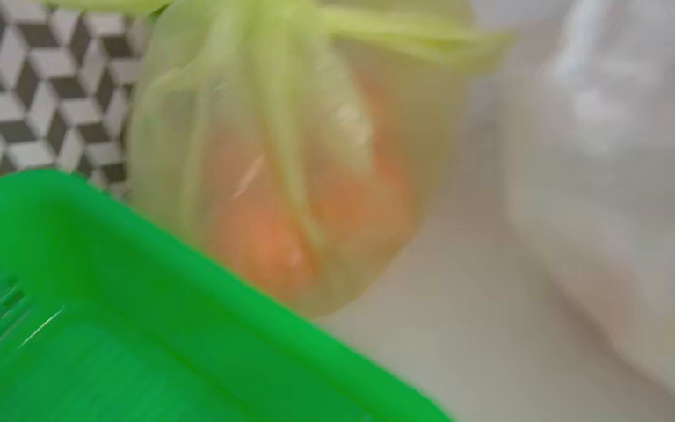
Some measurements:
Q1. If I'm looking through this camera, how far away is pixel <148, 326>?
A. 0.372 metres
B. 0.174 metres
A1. A. 0.372 metres

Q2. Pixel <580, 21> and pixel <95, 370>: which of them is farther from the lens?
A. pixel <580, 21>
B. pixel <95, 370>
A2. B. pixel <95, 370>

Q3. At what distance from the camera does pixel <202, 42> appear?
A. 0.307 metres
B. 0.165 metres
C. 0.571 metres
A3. A. 0.307 metres

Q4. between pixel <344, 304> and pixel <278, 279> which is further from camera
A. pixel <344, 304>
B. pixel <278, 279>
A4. A. pixel <344, 304>

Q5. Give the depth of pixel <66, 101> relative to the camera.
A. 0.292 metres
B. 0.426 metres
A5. B. 0.426 metres

